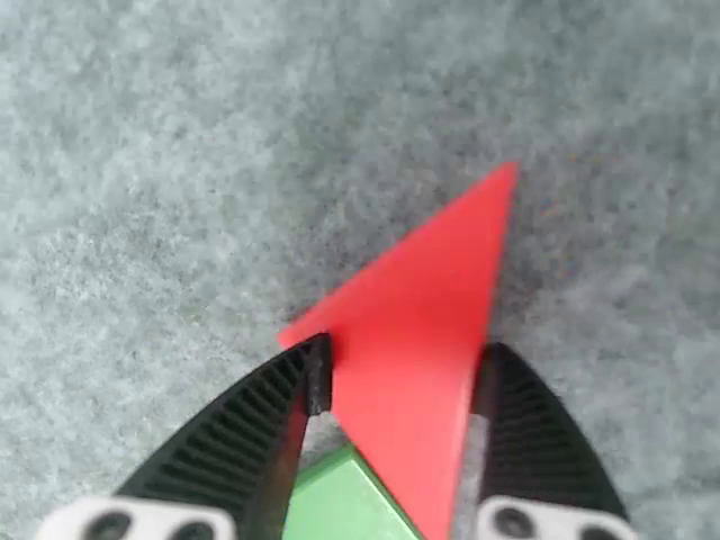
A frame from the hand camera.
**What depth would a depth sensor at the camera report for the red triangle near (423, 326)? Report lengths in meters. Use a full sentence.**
Measured from the camera, the red triangle near (423, 326) is 0.112 m away.

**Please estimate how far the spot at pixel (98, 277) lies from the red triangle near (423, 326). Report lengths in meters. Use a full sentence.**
The actual distance between the spot at pixel (98, 277) and the red triangle near (423, 326) is close to 0.088 m.

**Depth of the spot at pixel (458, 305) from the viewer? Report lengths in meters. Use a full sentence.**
The distance between the lens and the spot at pixel (458, 305) is 0.110 m.

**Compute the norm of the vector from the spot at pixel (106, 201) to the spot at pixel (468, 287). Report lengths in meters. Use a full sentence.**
The spot at pixel (468, 287) lies at a distance from the spot at pixel (106, 201) of about 0.093 m.

